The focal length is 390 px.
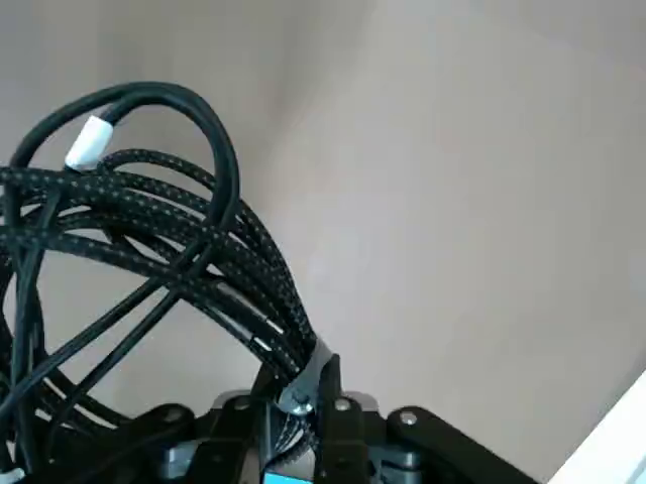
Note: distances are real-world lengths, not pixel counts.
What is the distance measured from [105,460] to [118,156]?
105 millimetres

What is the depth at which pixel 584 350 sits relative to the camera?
1.495 feet

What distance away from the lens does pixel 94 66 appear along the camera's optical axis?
0.32 meters

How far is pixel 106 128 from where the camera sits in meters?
0.14

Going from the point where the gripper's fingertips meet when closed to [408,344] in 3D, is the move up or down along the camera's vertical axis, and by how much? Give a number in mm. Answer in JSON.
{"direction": "down", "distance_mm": 61}

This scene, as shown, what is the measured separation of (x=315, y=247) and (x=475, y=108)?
194mm

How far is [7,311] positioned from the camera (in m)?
0.23

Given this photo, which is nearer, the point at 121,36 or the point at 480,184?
the point at 121,36

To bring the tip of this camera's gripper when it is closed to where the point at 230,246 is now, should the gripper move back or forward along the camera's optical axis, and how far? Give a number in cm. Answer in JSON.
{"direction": "back", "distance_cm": 2.4}

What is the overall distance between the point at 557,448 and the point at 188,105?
0.63 metres

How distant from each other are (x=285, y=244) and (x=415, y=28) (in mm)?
222

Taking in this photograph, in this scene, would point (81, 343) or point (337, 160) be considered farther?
point (337, 160)

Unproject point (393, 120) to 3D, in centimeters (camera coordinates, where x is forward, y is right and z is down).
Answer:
(34.3, 6.0, -11.2)

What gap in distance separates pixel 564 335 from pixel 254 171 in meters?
0.39

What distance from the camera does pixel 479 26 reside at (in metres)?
0.31

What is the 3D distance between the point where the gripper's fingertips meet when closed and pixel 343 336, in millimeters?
294

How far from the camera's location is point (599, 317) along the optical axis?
1.431ft

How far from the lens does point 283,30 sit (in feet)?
1.02

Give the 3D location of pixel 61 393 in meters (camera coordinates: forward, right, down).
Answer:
(0.160, -0.109, 0.060)

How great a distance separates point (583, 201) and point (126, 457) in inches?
16.67

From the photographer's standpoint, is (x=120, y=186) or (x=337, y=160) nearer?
(x=120, y=186)

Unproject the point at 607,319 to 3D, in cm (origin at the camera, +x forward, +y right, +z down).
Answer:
(43.7, 31.8, 8.1)

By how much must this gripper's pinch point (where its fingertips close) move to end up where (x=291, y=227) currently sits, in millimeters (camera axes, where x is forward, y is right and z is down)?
(230, -25, -71)

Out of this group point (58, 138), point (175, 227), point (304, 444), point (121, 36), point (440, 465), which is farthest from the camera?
point (58, 138)

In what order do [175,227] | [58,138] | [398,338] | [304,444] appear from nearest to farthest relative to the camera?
[175,227]
[304,444]
[58,138]
[398,338]

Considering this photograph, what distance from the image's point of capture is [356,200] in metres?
0.38

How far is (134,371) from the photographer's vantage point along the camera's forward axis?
46.2 cm
